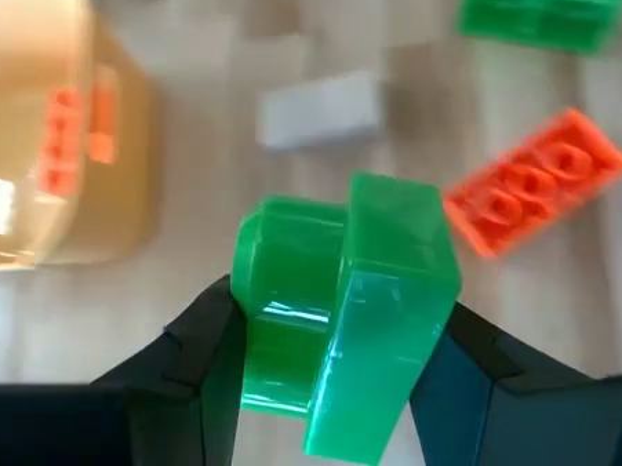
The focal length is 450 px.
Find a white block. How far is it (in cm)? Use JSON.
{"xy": [322, 112], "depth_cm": 22.3}
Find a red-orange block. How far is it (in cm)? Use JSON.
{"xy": [550, 174], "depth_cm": 18.1}
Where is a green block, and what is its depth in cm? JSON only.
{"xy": [545, 8], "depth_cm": 19.2}
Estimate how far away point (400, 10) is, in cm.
23.6
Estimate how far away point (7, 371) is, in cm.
26.8
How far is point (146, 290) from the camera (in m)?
0.250
